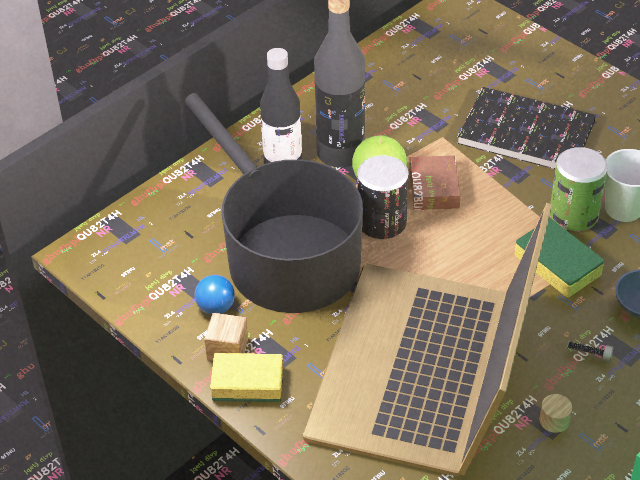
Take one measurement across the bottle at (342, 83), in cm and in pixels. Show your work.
Physical span ≈ 7.3 cm
Edges: (315, 83), (364, 83)
Apparent span = 364 - 315 = 49 px
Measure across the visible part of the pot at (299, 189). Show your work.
Physical span ≈ 18.6 cm
Edges: (222, 209), (347, 177)
Apparent span = √((347 - 222)² + (209 - 177)²) = 129 px
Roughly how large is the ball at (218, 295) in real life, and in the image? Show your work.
Physical span ≈ 5.5 cm
Edges: (195, 295), (234, 295)
Apparent span = 234 - 195 = 39 px
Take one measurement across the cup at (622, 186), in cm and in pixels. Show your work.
Physical span ≈ 10.8 cm
Edges: (622, 149), (622, 221)
Apparent span = 221 - 149 = 72 px
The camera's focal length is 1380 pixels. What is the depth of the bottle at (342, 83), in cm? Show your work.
Depth = focal length × physical span / apparent span = 1380 × 7.3 / 49 = 205.6 cm
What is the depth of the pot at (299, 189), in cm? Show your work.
Depth = focal length × physical span / apparent span = 1380 × 18.6 / 129 = 199.0 cm
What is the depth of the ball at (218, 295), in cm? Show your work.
Depth = focal length × physical span / apparent span = 1380 × 5.5 / 39 = 194.6 cm
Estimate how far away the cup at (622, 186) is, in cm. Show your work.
Depth = focal length × physical span / apparent span = 1380 × 10.8 / 72 = 207.0 cm
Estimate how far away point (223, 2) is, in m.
3.867
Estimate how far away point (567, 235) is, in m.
2.018
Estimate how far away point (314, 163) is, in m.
2.015
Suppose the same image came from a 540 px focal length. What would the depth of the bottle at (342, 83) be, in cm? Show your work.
Depth = focal length × physical span / apparent span = 540 × 7.3 / 49 = 80.4 cm
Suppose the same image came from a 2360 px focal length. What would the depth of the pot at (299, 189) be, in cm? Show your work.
Depth = focal length × physical span / apparent span = 2360 × 18.6 / 129 = 340.3 cm
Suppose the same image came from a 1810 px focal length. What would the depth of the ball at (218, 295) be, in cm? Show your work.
Depth = focal length × physical span / apparent span = 1810 × 5.5 / 39 = 255.3 cm
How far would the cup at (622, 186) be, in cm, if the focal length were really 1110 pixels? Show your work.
Depth = focal length × physical span / apparent span = 1110 × 10.8 / 72 = 166.5 cm
